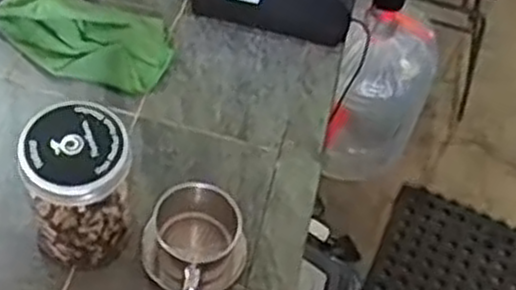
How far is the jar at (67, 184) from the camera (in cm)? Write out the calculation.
Endpoints: (74, 100), (74, 267)
Real size ~ 14.3 cm
Apparent size = 267 - 100 = 167 px
Focal length ~ 780 px
Depth = focal length * real size / apparent size = 780 * 14.3 / 167 = 66.8 cm
